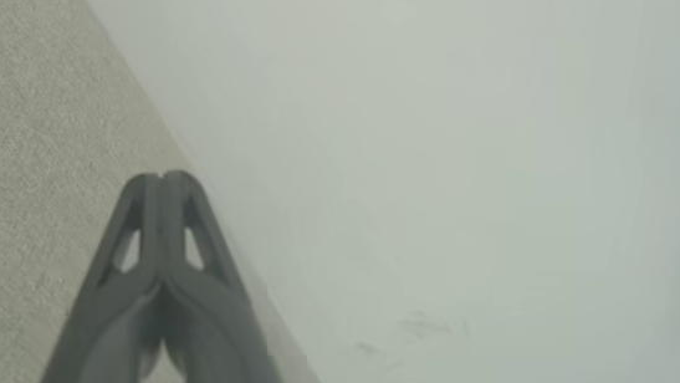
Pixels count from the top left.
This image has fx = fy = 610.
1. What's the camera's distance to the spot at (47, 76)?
That's 28.5 centimeters.
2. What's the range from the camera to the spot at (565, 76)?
72.5 centimeters from the camera.
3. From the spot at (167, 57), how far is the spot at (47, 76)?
Close to 37.8 centimeters.
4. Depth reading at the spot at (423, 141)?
About 75.9 centimeters from the camera.
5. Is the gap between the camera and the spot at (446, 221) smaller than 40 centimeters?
No.
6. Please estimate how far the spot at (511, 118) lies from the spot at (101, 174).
approx 55.3 centimeters
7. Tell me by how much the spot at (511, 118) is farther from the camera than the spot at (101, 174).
The spot at (511, 118) is 44.8 centimeters farther back.
